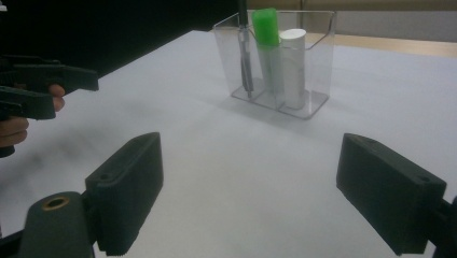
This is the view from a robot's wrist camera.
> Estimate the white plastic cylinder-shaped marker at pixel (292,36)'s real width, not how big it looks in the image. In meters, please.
About 0.023 m, judging by the image.
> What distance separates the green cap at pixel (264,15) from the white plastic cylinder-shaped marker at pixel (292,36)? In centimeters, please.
Straight line: 3.5 cm.
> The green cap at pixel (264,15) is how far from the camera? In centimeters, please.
It's roughly 22.6 cm from the lens.
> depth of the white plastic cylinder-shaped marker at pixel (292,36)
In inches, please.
9.2 in from the camera.
